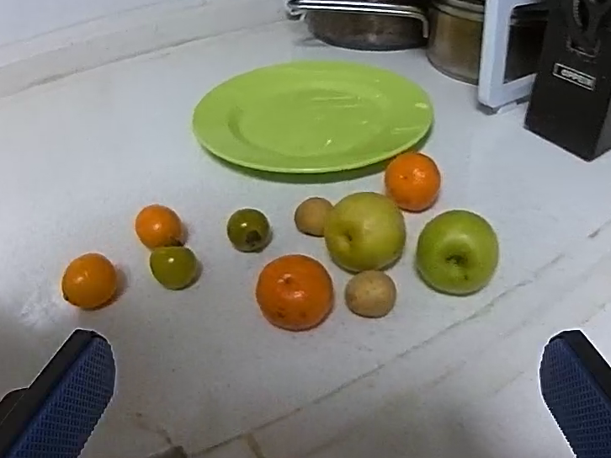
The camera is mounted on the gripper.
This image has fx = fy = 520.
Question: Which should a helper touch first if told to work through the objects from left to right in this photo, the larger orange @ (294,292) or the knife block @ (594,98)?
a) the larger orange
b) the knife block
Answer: a)

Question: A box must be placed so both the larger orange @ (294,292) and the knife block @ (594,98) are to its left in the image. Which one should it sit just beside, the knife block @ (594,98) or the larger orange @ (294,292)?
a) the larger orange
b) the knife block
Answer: b)

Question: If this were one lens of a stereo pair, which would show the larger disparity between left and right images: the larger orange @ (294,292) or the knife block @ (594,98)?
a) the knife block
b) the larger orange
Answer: b)

